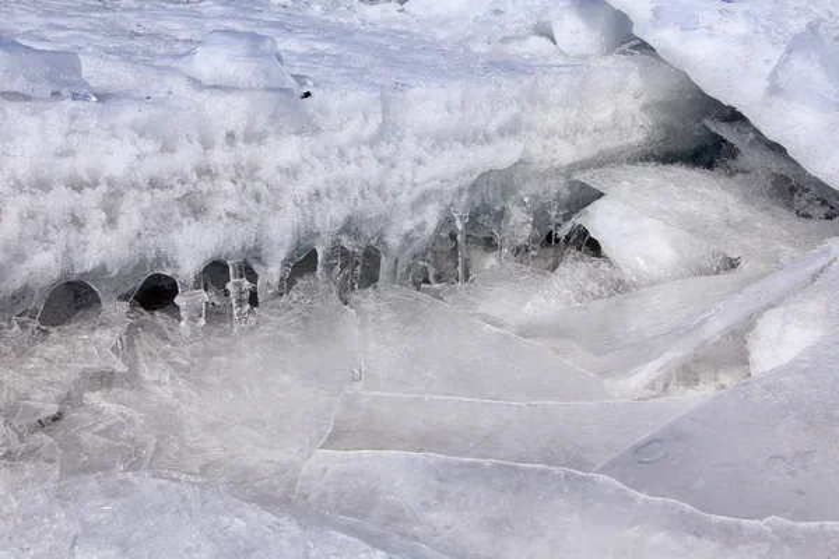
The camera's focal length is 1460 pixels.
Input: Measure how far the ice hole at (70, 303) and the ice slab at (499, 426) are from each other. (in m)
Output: 0.69 meters
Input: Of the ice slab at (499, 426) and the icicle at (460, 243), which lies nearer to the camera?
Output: The ice slab
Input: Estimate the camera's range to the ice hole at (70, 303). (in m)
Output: 2.15 meters
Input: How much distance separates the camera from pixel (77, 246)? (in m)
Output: 1.89 meters
